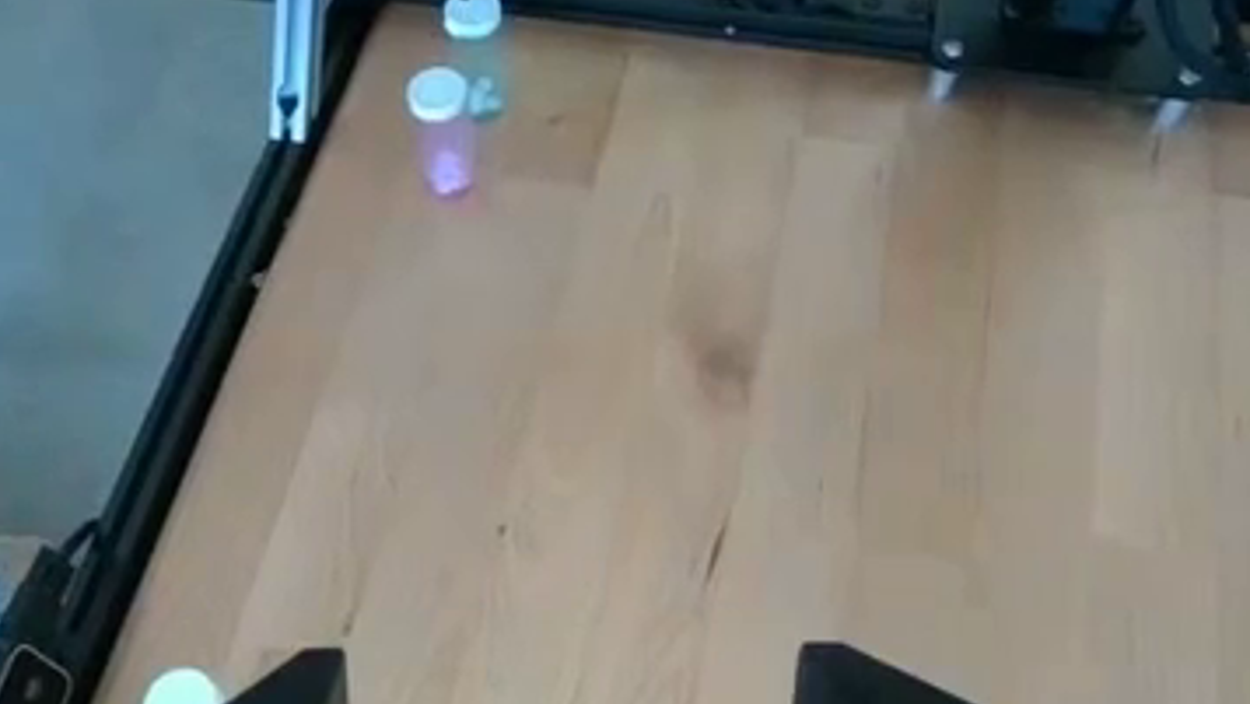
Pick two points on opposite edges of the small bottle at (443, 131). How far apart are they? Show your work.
Physical span ≈ 6.5 cm
Edge pixels: (433, 67), (454, 195)
Apparent span = √((454 − 433)² + (195 − 67)²) = 130 px
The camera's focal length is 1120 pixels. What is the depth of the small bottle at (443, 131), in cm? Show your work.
Distance from the camera = focal length × physical span / apparent span = 1120 × 6.5 / 130 = 56.0 cm
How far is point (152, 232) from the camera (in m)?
1.700
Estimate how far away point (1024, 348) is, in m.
0.493
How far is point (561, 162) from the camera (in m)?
0.566
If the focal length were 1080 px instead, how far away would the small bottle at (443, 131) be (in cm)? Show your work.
Distance from the camera = focal length × physical span / apparent span = 1080 × 6.5 / 130 = 54.0 cm
